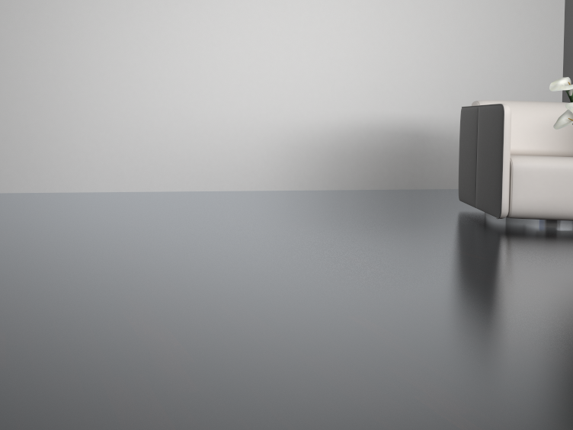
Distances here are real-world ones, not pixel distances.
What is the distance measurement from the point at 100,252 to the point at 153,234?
18.2 inches

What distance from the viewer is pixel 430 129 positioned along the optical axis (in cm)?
562

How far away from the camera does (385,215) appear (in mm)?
3986

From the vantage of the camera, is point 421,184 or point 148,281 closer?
point 148,281

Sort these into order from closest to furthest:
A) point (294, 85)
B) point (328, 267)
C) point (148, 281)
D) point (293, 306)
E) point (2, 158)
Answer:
point (293, 306) → point (148, 281) → point (328, 267) → point (2, 158) → point (294, 85)

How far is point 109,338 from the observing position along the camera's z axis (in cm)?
164

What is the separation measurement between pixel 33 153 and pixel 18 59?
0.62 meters

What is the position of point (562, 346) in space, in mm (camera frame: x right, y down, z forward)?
(674, 314, 1750)

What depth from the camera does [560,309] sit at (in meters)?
2.09

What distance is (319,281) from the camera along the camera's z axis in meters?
2.30

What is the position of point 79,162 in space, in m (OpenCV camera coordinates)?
(-1.40, -0.35, 4.48)

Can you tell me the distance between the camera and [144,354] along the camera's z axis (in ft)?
5.06

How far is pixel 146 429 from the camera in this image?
1195 millimetres

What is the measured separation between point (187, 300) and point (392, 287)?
69 cm

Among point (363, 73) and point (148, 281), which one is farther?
point (363, 73)

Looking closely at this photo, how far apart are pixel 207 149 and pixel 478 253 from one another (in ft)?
8.03

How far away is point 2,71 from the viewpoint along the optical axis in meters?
4.19

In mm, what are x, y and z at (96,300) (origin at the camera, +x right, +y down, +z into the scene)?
(-543, 242, 1948)

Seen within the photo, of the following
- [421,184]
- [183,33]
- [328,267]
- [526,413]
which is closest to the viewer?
[526,413]

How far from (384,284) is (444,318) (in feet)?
1.24

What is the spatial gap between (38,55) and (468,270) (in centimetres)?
312

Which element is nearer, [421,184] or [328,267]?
[328,267]

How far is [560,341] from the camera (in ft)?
5.86
